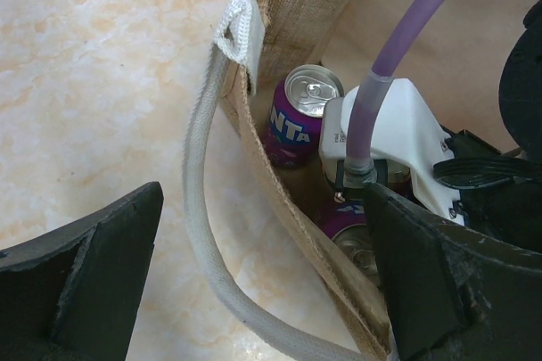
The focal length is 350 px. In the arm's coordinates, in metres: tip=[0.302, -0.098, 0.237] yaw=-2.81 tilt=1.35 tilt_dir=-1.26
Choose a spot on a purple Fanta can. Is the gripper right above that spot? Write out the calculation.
Purple Fanta can: pixel (291, 138)
Where the gripper would land: (246, 269)
Offset right in the picture ≈ 0.036 m
Offset up in the picture ≈ 0.104 m
Picture right, in the arm's axes = (cos(yaw), sin(yaw)) = (cos(-2.81), sin(-2.81)) = (-0.946, -0.326)
Picture up, in the arm's axes = (-sin(yaw), cos(yaw)) = (0.326, -0.946)
Move = offset right × picture right + offset up × picture up = 0.036 × (-0.946, -0.326) + 0.104 × (0.326, -0.946) = (0.000, -0.110) m
Goal = tip + move = (0.302, -0.098) + (0.000, -0.110) = (0.302, -0.208) m
Length of the move = √(0.000² + (-0.110)²) = 0.110 m
Lined up (within 0.02 m)? 0.110 ≥ 0.02, so no
